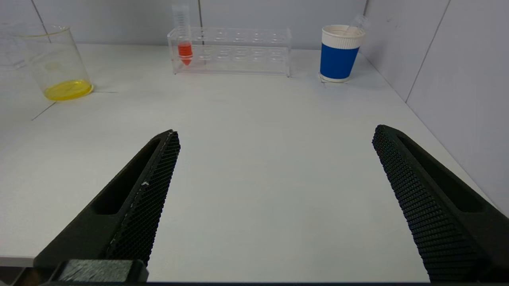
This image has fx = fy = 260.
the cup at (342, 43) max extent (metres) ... 0.109
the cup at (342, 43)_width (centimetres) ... 6.2
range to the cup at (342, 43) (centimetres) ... 45.1
